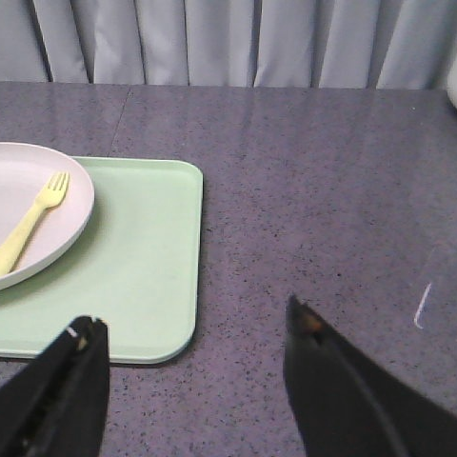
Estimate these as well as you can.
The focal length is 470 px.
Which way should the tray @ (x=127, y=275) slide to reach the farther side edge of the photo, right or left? Right
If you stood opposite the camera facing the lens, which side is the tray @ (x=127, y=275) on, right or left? Right
